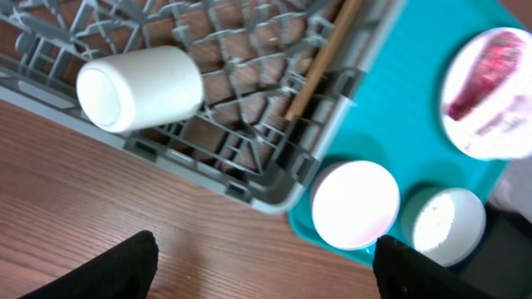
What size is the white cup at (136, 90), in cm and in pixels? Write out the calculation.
Physical size ≈ 10.0 cm
Edge pixels: (80, 101), (201, 78)
Apparent size = √((201 − 80)² + (101 − 78)²) = 123 px
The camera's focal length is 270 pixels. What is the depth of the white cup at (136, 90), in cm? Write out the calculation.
Distance from the camera = focal length × physical size / apparent size = 270 × 10.0 / 123 = 22.0 cm
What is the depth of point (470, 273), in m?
0.482
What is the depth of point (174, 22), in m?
0.302
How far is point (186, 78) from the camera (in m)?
0.246
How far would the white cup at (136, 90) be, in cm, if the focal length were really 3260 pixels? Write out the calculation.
Distance from the camera = focal length × physical size / apparent size = 3260 × 10.0 / 123 = 265.0 cm
